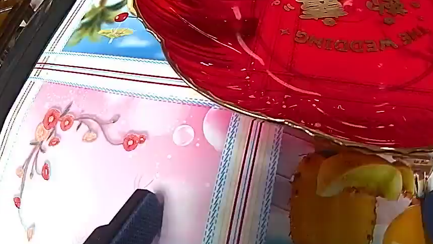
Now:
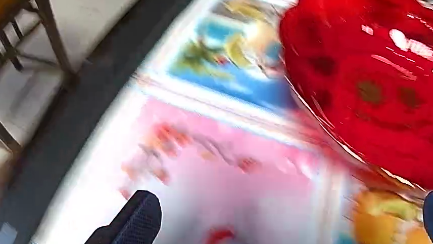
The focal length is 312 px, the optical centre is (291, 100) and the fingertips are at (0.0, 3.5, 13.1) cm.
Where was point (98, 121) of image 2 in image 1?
[3, 125]
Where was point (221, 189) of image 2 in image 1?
[100, 180]
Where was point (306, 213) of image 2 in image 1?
[210, 204]
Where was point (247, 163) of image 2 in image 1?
[133, 140]
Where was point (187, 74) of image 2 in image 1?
[83, 43]
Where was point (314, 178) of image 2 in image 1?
[225, 147]
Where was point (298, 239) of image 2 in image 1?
out of view
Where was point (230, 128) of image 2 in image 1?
[119, 98]
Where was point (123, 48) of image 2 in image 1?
[31, 38]
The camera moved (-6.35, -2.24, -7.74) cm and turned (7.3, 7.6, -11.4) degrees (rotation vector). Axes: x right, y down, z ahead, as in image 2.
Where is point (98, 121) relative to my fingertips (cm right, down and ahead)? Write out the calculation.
Match in image 1: (3, 125)
Lens distortion: too large to triangulate
Depth: about 18.0 cm
Right of the camera: about -12.9 cm
Down from the camera: about 1.4 cm
From the fingertips = (right, down, depth) - fingertips = (-12.9, 1.4, 18.0) - (0.0, 3.5, 13.1) = (-12.9, -2.1, 4.9) cm
Between the fingers? no
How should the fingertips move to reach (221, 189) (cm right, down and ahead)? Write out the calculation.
Match in image 1: (100, 180)
Lens distortion: too large to triangulate
Depth: about 17.6 cm
Right of the camera: about -4.1 cm
Down from the camera: about 5.3 cm
From the fingertips = (right, down, depth) - fingertips = (-4.1, 5.3, 17.6) - (0.0, 3.5, 13.1) = (-4.1, 1.8, 4.5) cm
Between the fingers? no
